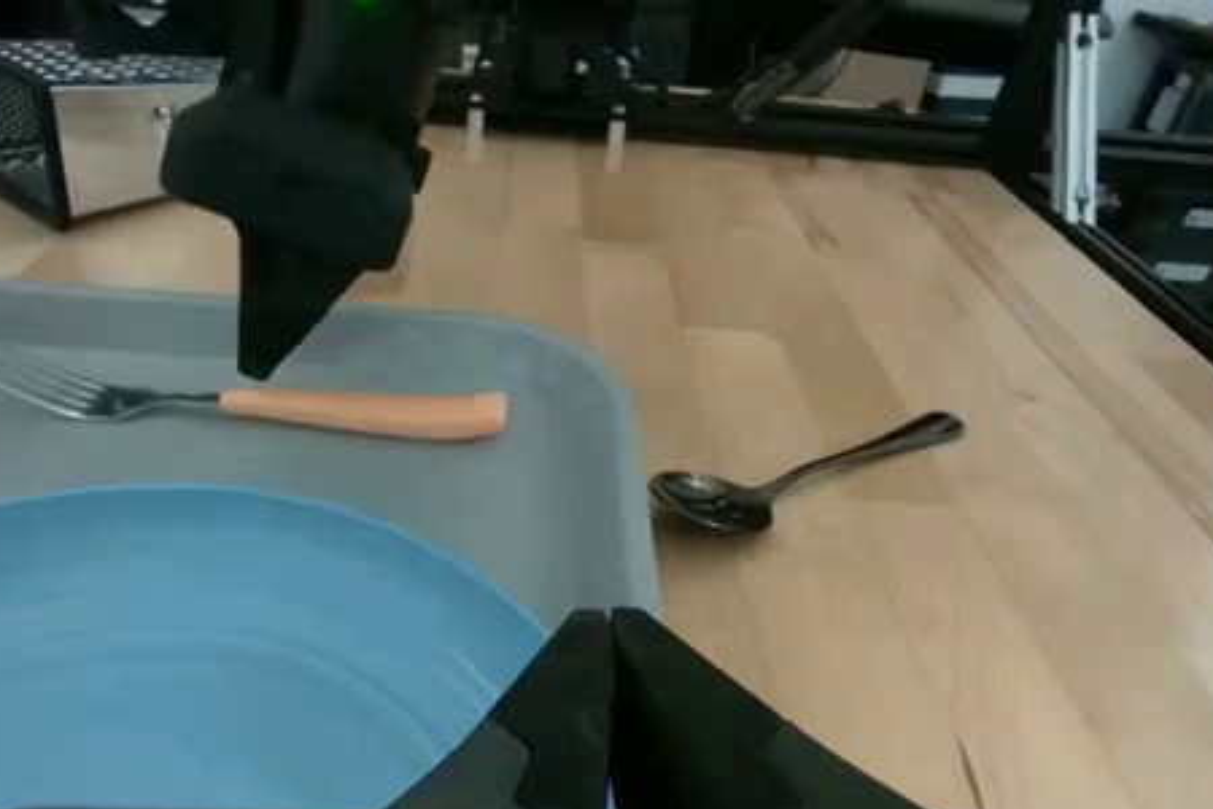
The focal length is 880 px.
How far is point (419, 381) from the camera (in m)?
0.378
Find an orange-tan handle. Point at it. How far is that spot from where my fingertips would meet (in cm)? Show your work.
Where the fingertips would meet: at (606, 645), depth ≈ 11.0 cm
Orange-tan handle: at (400, 416), depth ≈ 33.8 cm
Ahead = object depth - fingertip depth = 33.8 - 11.0 = 22.8 cm
Right of the fingertips ≈ -5.8 cm
Down from the fingertips ≈ -4.9 cm
Straight-line distance = sqrt(ahead^2 + right^2 + down^2) = sqrt(22.8^2 + (-5.8)^2 + (-4.9)^2) = 24.0 cm
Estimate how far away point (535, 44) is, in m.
0.656
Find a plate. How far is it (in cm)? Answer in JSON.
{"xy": [179, 648], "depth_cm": 24.6}
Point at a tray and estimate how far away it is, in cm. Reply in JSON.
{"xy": [521, 500], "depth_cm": 31.6}
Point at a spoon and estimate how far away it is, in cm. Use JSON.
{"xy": [699, 497], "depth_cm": 30.7}
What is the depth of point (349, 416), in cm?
33.9
